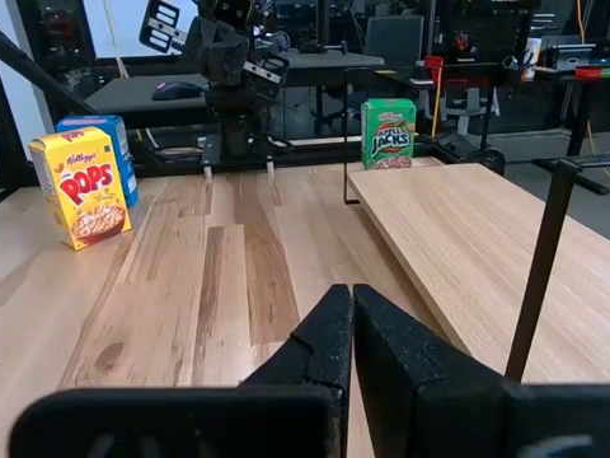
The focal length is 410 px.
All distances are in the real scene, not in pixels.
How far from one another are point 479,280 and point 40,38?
384.7 centimetres

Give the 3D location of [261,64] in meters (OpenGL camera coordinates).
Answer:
(-0.058, 0.219, -0.551)

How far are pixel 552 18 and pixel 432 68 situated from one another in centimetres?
79.9

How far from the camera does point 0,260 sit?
470 mm

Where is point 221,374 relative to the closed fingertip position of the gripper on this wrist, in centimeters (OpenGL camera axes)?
(-7.5, -9.0, -19.9)

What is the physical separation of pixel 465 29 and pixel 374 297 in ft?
8.376

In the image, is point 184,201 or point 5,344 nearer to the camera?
point 5,344

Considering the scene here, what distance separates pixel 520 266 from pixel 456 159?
1.369 ft

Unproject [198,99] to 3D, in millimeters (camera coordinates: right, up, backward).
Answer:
(-265, 323, -1040)

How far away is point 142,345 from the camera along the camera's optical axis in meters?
0.338

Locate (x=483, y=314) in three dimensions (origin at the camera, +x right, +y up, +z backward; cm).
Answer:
(12.5, -6.0, -28.6)

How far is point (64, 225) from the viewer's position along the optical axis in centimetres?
47.3

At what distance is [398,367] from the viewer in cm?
6.5

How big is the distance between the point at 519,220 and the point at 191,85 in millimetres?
916

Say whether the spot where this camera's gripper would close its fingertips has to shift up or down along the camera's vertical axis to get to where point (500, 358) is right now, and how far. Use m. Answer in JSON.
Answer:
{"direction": "down", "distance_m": 0.060}

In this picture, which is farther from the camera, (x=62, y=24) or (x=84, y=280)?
(x=62, y=24)

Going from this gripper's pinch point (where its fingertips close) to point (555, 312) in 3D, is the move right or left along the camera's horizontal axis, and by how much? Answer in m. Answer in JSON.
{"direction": "right", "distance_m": 0.163}

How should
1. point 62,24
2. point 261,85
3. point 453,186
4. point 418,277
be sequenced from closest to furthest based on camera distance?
point 418,277 → point 453,186 → point 261,85 → point 62,24

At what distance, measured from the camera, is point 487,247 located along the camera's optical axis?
36.9 centimetres

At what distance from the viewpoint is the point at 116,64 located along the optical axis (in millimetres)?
3011

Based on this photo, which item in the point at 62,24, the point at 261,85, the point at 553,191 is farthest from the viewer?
the point at 62,24

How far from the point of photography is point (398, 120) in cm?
61.3

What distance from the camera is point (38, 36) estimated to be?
3137 millimetres

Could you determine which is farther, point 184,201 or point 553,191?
point 184,201

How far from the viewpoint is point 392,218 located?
433 mm

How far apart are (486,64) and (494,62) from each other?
0.195ft

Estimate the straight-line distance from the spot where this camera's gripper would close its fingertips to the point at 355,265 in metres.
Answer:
0.333
